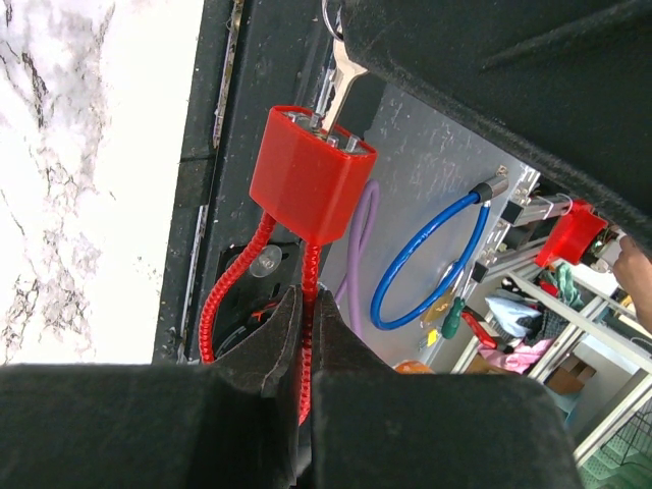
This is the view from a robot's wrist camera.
From the camera's viewpoint, is point 615,417 closer in than point 17,136?
nope
Is point 57,23 less than 7 cm from the camera?
nope
Less than 50 cm from the camera: is that where point 121,260 is?
yep
how far is it point 302,70 to point 17,136
Use cm. Roughly is fine.
Roughly 16 cm.
